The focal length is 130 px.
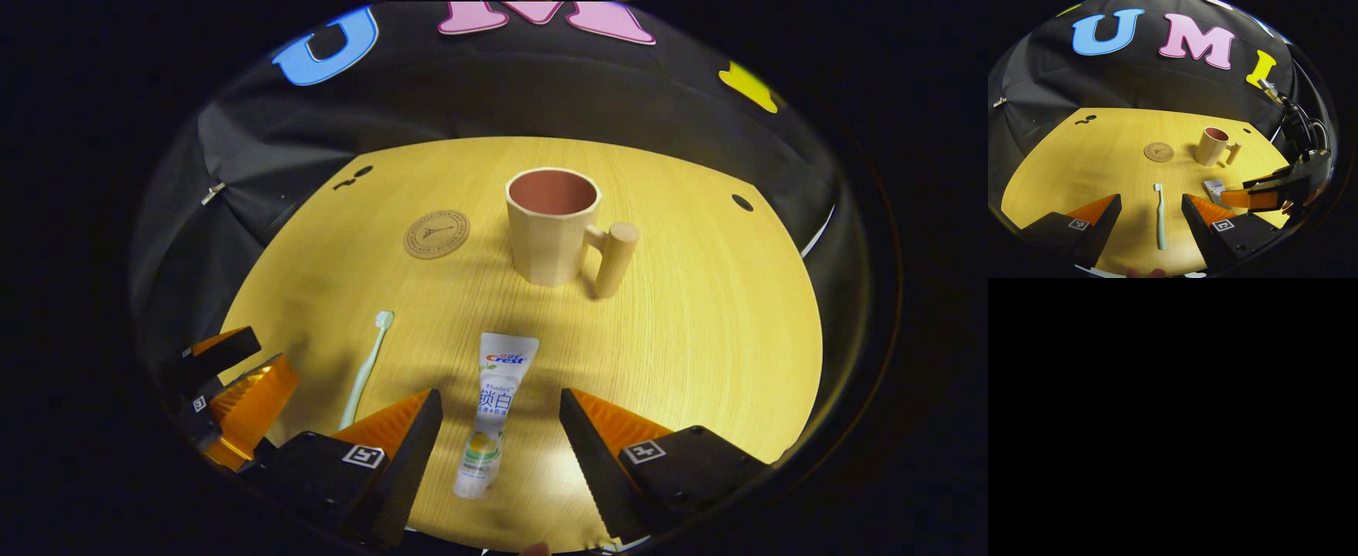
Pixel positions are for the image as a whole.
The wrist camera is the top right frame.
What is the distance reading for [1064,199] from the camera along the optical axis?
0.160 metres

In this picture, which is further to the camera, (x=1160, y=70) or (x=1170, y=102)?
(x=1170, y=102)

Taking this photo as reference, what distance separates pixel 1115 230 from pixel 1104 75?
651mm

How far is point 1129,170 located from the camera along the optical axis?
0.291 meters

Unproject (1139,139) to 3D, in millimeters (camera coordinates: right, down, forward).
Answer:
(-116, 2, 418)

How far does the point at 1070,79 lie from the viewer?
0.391m

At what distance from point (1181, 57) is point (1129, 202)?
1.994 feet

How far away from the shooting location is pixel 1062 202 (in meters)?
0.150

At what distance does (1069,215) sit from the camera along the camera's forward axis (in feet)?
0.190

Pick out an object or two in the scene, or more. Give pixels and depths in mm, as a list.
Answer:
- toothpaste [1216,189]: 254 mm
- pale green toothbrush [1160,216]: 195 mm
- wooden desktop [1091,162]: 280 mm

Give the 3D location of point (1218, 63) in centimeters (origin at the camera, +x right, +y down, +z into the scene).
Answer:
(23.6, -40.1, 45.9)

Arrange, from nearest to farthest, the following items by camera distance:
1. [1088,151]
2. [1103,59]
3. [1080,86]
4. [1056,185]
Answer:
[1056,185] < [1088,151] < [1103,59] < [1080,86]

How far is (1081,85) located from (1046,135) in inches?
15.70

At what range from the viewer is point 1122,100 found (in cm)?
58.6

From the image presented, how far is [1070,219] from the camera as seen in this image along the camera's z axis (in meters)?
0.049

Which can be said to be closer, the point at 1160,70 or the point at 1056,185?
the point at 1056,185

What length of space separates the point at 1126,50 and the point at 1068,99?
1.473 ft

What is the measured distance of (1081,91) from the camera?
47.2 centimetres
